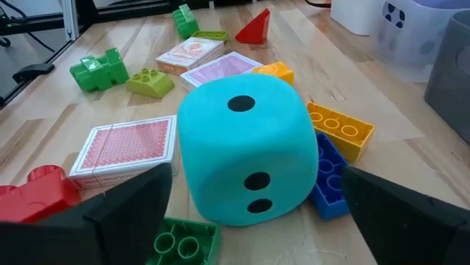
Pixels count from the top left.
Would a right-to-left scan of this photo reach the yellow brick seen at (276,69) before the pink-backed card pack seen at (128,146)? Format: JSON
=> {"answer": "yes"}
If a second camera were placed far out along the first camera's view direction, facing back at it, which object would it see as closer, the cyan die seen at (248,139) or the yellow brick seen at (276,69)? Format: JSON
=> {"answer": "the yellow brick"}
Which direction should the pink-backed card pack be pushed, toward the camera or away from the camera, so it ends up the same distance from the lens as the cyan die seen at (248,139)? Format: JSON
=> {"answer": "toward the camera"}
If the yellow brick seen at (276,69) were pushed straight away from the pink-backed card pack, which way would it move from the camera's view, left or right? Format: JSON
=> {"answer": "right"}
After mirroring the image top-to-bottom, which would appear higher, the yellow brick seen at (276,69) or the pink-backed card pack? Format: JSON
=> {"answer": "the pink-backed card pack"}
